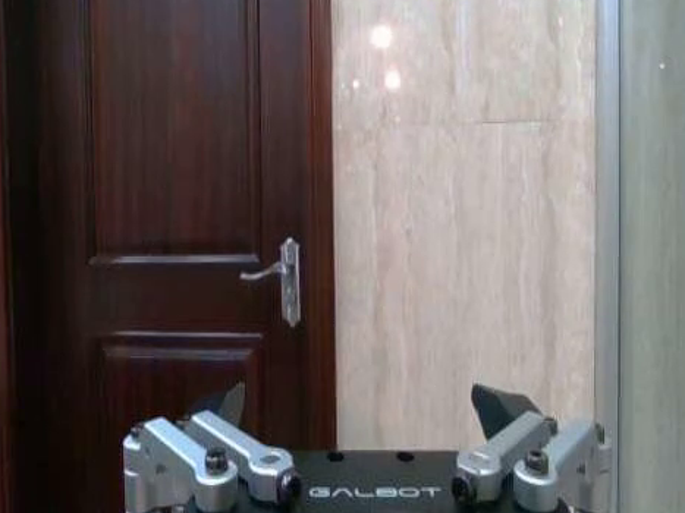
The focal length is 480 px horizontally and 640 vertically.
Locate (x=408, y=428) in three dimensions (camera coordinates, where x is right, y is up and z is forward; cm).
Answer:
(13.4, -26.5, 99.2)

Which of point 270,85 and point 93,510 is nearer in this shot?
point 270,85

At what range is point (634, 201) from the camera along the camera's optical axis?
0.869 metres

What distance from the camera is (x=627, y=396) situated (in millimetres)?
885

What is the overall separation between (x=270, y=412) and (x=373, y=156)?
515 millimetres

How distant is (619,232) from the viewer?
0.890 metres

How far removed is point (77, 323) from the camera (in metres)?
1.176

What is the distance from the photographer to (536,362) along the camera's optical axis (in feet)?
3.138

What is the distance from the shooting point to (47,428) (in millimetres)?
1187

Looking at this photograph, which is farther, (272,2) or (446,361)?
(272,2)

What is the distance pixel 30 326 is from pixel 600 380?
127.1cm

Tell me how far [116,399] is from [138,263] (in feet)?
0.861

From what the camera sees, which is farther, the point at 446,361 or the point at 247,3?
the point at 247,3

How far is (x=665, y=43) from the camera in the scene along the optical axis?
77.7 cm

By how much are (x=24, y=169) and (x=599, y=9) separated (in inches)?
50.67

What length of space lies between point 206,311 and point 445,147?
62.1 cm

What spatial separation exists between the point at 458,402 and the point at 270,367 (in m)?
0.431

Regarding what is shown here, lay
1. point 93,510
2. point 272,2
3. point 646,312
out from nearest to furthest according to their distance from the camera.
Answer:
point 646,312 < point 272,2 < point 93,510

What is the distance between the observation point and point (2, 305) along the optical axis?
107.6cm

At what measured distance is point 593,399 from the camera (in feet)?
3.112

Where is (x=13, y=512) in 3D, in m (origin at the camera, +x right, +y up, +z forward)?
(-0.769, -0.448, 1.106)

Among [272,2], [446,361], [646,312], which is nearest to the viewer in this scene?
[646,312]

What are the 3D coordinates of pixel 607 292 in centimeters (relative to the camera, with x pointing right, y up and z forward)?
(50.0, -5.0, 91.0)
